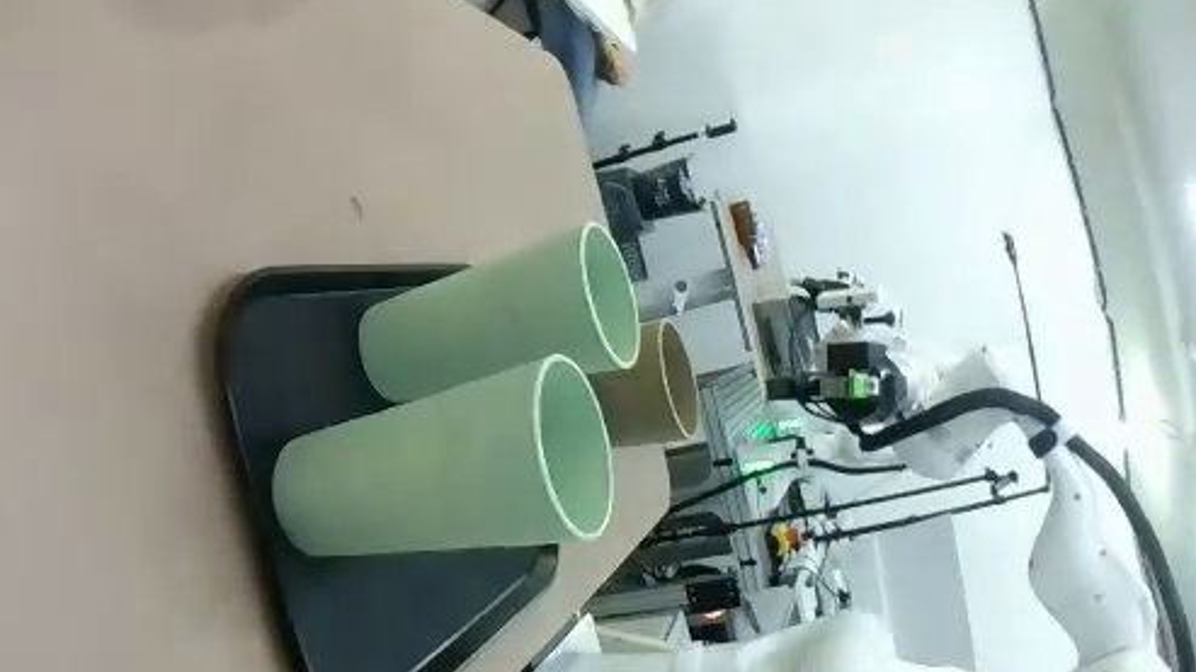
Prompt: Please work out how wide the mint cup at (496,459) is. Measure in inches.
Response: Approximately 2.8 in.

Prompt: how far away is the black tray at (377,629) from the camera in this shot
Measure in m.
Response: It's 0.483 m away.

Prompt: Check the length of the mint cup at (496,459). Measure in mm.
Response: I'd put the mint cup at (496,459) at 168 mm.

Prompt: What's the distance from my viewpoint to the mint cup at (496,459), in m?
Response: 0.373 m from the camera.

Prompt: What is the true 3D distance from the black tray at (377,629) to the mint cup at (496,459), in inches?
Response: Close to 6.7 in.

